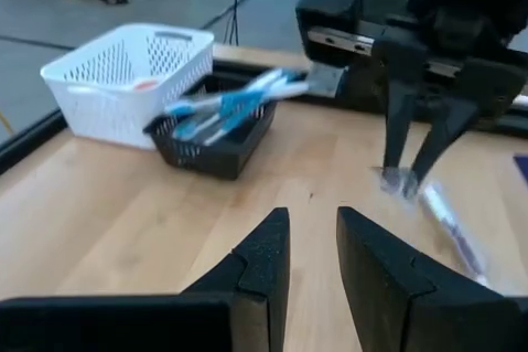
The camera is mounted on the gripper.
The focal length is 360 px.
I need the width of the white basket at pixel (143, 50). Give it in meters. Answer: 0.158 meters
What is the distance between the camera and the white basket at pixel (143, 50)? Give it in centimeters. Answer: 54.7 centimeters
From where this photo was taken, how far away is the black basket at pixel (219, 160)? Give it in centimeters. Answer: 37.0 centimeters
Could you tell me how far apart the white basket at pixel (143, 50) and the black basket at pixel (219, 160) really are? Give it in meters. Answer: 0.284 meters
